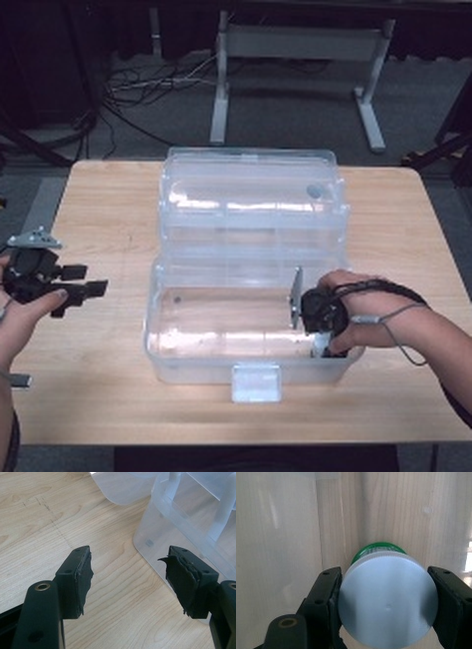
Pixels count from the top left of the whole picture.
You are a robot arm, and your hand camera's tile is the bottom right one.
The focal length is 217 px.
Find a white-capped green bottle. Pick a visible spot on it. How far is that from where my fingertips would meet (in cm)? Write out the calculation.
Where the fingertips would meet: pixel (383, 580), depth ≈ 11.2 cm
White-capped green bottle: pixel (387, 595), depth ≈ 8.4 cm
Ahead = object depth - fingertip depth = 8.4 - 11.2 = -2.8 cm
Right of the fingertips ≈ -0.1 cm
Down from the fingertips ≈ 0.4 cm
Total distance = √(ahead² + right² + down²) = √((-2.8)² + (-0.1)² + 0.4²) = 2.8 cm
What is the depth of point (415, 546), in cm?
14.0
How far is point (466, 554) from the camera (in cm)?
14.0
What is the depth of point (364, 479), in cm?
13.0
